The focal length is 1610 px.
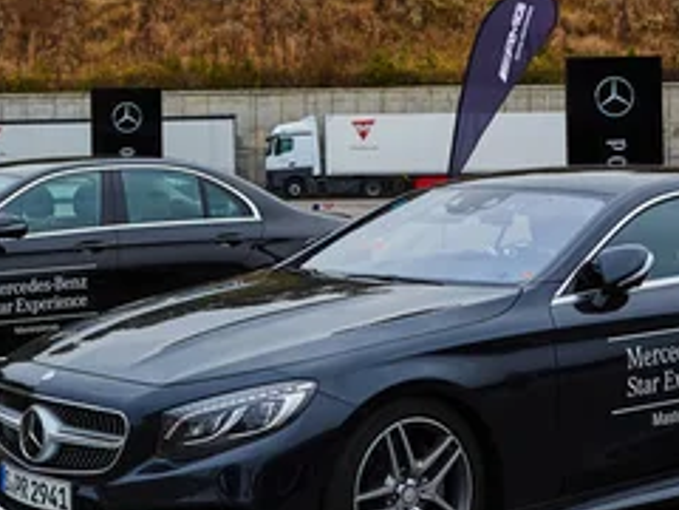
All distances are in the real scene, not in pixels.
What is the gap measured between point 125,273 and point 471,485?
192 inches

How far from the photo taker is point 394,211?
287 inches

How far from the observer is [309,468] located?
17.3ft

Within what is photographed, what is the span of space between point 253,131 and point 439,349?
4394 cm

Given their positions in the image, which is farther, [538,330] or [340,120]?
[340,120]

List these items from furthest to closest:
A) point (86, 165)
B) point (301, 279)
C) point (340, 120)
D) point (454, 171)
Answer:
point (340, 120) > point (454, 171) > point (86, 165) > point (301, 279)

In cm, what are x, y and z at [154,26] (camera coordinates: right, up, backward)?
(-627, 773, -5415)

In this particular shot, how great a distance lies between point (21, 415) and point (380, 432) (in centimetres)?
131

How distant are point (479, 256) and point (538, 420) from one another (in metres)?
0.86

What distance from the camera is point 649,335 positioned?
6299mm

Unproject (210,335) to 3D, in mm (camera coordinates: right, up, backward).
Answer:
(-462, -290, -5762)

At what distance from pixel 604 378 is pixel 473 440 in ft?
2.15

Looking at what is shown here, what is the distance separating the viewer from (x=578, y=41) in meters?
54.3

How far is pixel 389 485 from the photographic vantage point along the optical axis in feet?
18.1

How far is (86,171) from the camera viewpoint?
1024cm

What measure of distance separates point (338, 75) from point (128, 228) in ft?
131

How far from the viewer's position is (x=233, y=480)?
5.18 meters

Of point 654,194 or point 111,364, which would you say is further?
point 654,194

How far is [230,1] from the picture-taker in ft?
182

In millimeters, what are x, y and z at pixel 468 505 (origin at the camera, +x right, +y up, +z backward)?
(447, -878, -5735)

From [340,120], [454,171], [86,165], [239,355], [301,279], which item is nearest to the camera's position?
[239,355]

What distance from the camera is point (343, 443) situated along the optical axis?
536 cm

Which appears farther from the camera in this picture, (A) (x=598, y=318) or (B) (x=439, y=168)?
(B) (x=439, y=168)
